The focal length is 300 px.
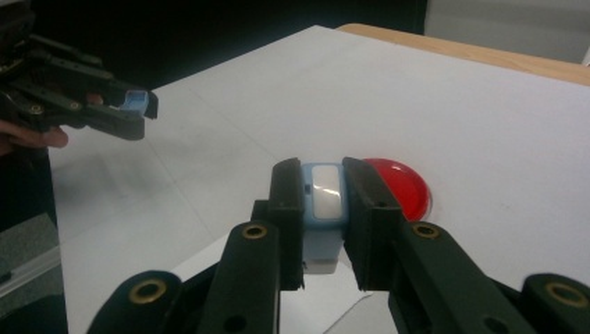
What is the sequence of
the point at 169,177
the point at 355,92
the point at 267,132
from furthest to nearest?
the point at 355,92 → the point at 267,132 → the point at 169,177

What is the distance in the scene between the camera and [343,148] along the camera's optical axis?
11.81 inches

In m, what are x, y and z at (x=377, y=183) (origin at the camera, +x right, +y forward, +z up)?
(0.024, 0.086, -0.005)

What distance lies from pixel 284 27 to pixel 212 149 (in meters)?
0.57

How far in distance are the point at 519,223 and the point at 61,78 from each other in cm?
36.5

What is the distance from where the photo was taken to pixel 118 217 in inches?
10.77

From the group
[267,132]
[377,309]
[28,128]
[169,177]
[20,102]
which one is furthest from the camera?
[267,132]

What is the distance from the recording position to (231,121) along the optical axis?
1.218 feet

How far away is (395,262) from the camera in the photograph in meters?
0.07

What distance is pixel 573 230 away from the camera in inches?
7.79

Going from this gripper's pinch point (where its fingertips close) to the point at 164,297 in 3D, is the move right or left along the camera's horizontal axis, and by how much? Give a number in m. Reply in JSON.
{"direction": "left", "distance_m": 0.033}

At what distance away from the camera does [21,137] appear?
0.789 ft

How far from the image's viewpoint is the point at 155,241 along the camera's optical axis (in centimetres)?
24.6

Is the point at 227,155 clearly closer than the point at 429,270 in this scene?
No

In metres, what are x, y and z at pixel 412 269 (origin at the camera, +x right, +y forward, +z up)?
(0.025, 0.063, -0.021)

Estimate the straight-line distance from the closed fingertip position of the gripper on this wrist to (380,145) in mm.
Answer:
198

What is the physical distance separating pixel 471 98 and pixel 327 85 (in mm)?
170

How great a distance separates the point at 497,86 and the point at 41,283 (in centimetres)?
136.5

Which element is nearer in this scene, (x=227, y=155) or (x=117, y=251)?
(x=117, y=251)

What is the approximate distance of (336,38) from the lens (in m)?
0.53

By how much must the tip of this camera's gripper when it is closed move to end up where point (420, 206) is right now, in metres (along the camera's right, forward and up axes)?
(0.080, 0.100, -0.022)

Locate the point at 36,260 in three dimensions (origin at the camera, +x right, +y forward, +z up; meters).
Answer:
(-0.934, 1.090, -0.343)

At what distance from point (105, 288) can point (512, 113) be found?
39.2 cm

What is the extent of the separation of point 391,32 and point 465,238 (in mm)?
459

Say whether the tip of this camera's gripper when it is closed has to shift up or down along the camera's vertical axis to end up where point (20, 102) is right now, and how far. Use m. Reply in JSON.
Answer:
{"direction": "up", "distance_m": 0.050}

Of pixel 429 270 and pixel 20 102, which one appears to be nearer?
pixel 429 270

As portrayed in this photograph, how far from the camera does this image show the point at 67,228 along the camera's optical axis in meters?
0.27
